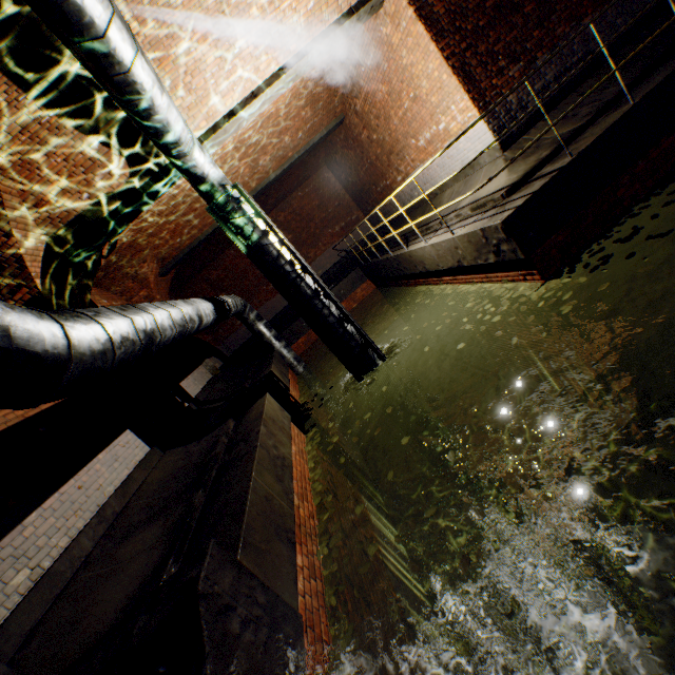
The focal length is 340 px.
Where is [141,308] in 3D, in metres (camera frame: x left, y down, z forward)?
(2.07, -0.31, 3.57)

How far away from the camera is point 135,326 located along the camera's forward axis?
305 cm

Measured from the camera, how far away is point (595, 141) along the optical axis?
4941 millimetres

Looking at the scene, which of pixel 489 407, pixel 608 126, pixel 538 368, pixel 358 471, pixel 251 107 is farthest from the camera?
pixel 489 407

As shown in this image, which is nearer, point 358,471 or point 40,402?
point 40,402

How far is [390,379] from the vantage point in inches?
291

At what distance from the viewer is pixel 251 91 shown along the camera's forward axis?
632 cm

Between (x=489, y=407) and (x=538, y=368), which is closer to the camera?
(x=538, y=368)

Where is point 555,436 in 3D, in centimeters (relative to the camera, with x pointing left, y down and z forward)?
(-466, 211, 723)

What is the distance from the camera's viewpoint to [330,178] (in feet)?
53.2

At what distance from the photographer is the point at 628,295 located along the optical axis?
546cm

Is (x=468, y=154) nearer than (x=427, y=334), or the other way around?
(x=468, y=154)

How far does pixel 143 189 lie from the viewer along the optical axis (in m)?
6.29

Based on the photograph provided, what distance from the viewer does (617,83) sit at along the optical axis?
6.25 meters

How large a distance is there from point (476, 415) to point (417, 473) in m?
2.39

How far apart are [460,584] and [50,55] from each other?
9.46 metres

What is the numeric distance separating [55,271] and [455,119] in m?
8.68

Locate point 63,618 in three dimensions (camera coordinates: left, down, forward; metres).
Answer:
(2.53, 2.60, 3.12)

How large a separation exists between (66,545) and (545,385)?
29.6 feet

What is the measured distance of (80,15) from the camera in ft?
9.14

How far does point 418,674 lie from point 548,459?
505cm

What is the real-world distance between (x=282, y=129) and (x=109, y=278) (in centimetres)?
648

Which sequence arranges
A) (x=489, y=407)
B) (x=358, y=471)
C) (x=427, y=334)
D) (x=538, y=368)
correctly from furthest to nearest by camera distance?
(x=427, y=334), (x=489, y=407), (x=358, y=471), (x=538, y=368)
